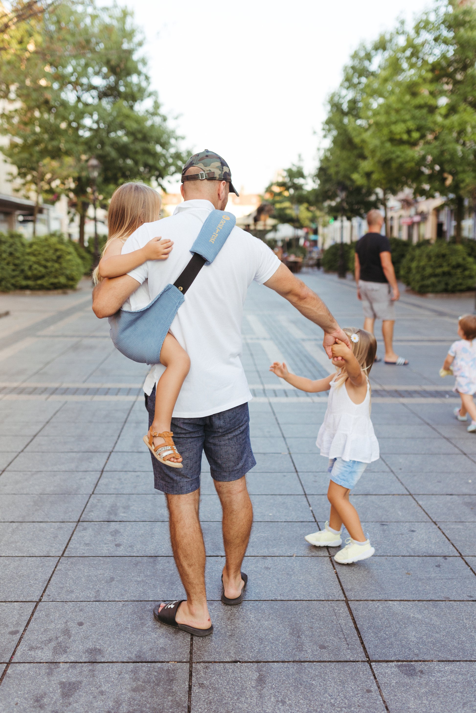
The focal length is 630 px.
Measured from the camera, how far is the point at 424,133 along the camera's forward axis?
62.0 ft

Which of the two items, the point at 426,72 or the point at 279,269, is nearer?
the point at 279,269

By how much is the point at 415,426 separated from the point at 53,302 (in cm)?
1251

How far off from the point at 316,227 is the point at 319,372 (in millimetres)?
69679

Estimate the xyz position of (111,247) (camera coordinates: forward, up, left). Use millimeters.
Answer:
(2516, 435, 503)

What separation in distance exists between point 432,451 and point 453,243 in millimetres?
16026

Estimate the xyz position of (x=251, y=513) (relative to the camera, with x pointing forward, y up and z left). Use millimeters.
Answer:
(2742, -685, -60)

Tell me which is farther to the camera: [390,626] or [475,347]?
[475,347]

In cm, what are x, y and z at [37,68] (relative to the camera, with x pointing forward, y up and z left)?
(1397, 639, 444)

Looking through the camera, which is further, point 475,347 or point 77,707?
point 475,347

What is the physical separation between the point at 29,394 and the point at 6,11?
1048 cm

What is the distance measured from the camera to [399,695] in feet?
7.30

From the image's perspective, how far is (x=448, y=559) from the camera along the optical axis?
321cm

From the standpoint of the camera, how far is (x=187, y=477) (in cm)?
251

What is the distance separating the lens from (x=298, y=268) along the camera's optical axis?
33.2 metres

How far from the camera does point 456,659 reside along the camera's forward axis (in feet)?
7.95

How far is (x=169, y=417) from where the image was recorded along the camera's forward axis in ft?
7.87

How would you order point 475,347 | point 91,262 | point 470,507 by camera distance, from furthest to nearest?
point 91,262, point 475,347, point 470,507

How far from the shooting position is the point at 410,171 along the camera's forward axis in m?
19.6

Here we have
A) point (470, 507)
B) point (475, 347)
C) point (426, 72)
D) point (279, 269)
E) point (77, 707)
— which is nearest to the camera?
point (77, 707)

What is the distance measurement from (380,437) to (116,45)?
68.3 ft

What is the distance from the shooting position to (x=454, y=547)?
335cm

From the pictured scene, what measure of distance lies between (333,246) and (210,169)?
30.5 m
